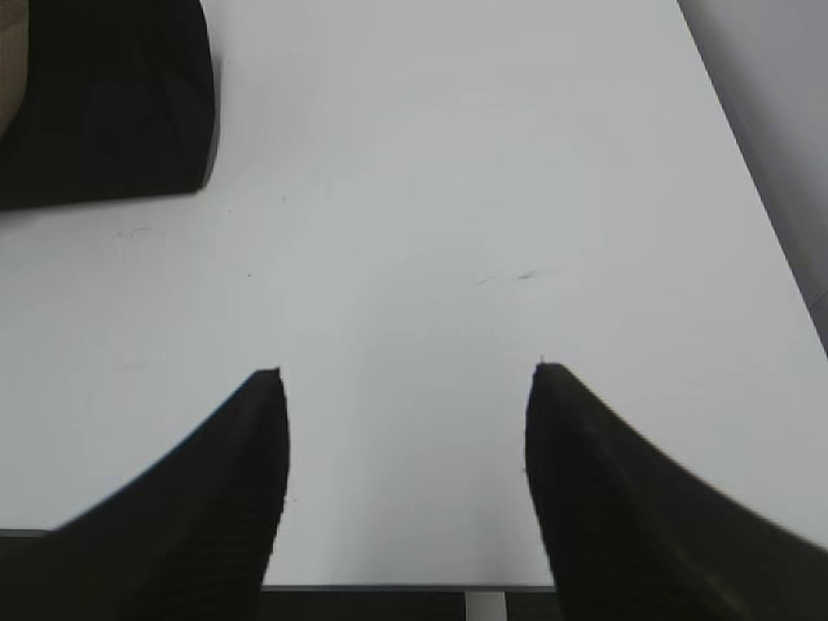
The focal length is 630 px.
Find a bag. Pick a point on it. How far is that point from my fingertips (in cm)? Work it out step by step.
Where the fingertips would meet: pixel (410, 420), depth ≈ 12.1 cm
Bag: pixel (104, 104), depth ≈ 37.2 cm
Ahead = object depth - fingertip depth = 37.2 - 12.1 = 25.1 cm
Right of the fingertips ≈ -18.1 cm
Down from the fingertips ≈ -13.2 cm
Total distance = sqrt(ahead^2 + right^2 + down^2) = sqrt(25.1^2 + (-18.1)^2 + (-13.2)^2) = 33.6 cm
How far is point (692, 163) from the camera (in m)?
0.46
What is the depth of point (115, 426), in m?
0.34
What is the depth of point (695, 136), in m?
0.47
